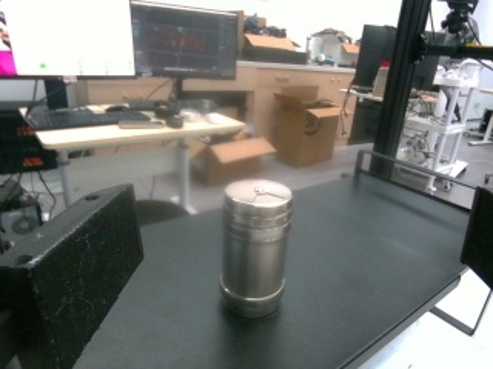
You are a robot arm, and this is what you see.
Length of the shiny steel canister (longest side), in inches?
3.3
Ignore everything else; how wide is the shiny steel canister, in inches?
1.4
